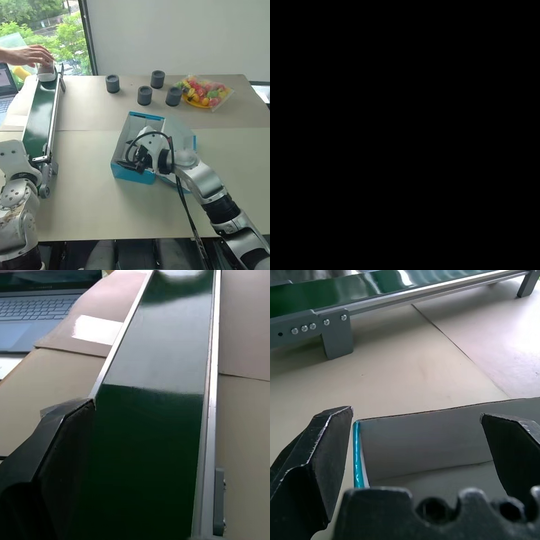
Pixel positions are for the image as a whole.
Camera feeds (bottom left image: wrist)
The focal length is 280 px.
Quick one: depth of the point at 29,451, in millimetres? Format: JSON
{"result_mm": 69}
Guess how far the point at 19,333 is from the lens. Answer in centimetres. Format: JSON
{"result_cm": 52.9}
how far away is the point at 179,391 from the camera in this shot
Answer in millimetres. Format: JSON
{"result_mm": 195}
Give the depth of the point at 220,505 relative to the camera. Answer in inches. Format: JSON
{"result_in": 5.4}
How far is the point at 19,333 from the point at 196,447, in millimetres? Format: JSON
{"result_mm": 472}
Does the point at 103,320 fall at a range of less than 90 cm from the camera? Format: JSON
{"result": true}
